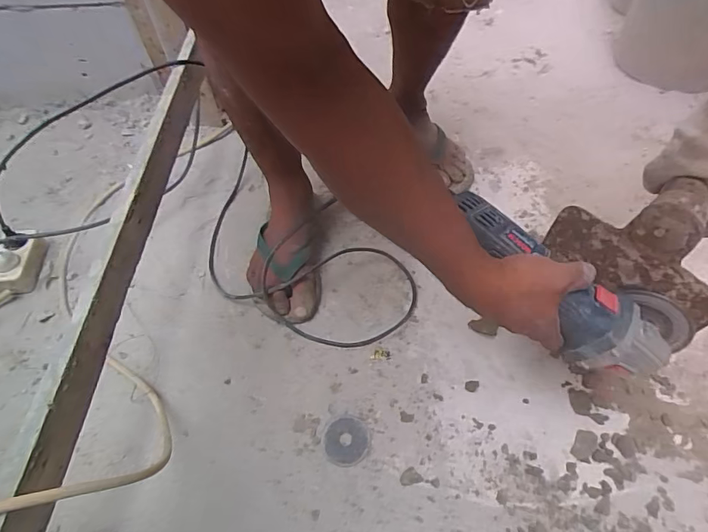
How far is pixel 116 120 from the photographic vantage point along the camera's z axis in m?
0.994

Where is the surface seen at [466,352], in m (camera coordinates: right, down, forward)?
(0.160, 0.122, 0.632)

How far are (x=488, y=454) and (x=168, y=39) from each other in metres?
0.855

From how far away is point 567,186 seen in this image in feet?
2.598

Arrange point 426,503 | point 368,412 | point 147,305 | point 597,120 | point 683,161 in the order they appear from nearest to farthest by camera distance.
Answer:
point 683,161
point 426,503
point 368,412
point 147,305
point 597,120

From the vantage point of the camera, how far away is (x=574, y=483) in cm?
52.0

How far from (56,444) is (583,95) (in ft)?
3.519

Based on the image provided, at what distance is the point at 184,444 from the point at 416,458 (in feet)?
0.967

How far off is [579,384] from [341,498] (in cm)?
33.8

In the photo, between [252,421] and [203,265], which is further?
[203,265]

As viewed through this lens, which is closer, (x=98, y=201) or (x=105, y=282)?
(x=105, y=282)

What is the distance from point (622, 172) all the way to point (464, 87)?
14.88 inches

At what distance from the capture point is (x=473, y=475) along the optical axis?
0.535m

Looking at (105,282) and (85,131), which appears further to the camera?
(85,131)

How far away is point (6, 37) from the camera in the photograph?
1.008 meters

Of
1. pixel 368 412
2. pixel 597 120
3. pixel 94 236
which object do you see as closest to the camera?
pixel 368 412

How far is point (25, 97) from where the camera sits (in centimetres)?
105.3

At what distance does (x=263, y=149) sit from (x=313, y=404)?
0.356 meters

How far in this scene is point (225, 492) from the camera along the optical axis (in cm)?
54.0

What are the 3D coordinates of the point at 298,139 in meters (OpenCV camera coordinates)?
(-0.044, -0.100, 0.351)

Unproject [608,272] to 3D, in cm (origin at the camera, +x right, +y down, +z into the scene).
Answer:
(27.3, 0.7, 47.9)

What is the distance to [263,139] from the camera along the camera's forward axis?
1.996 ft

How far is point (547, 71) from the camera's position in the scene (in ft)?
3.313
